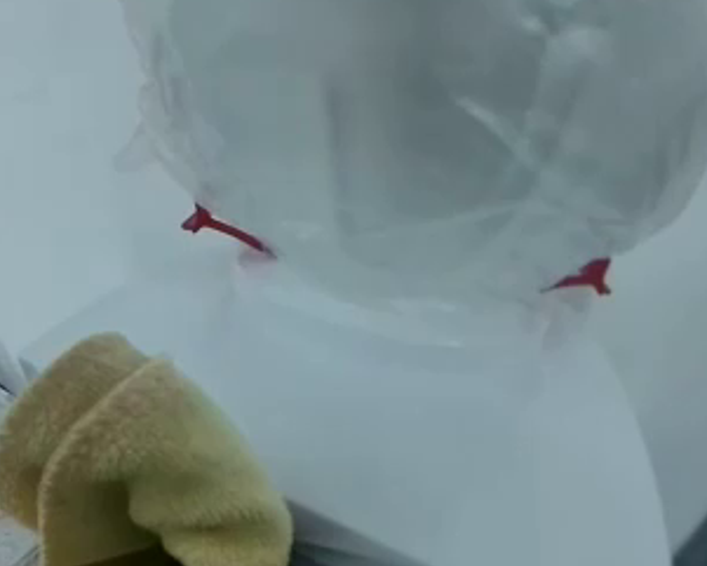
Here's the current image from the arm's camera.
The yellow cloth at (172,508) is how far from the camera?
(a) 6.4 centimetres (b) 19.8 centimetres (c) 3.6 centimetres (d) 11.2 centimetres
Answer: (a)
camera to the surface at (151,381) distance pls
(a) 12.7 centimetres (b) 7.3 centimetres
Answer: (b)
Tell me the distance from the viewpoint to the surface at (341,71).
(a) 3.9 centimetres (b) 10.5 centimetres (c) 6.4 centimetres
Answer: (b)
Which object, the surface at (421,348) or the surface at (351,109), has more distance to the camera?
(a) the surface at (421,348) (b) the surface at (351,109)
Answer: (a)
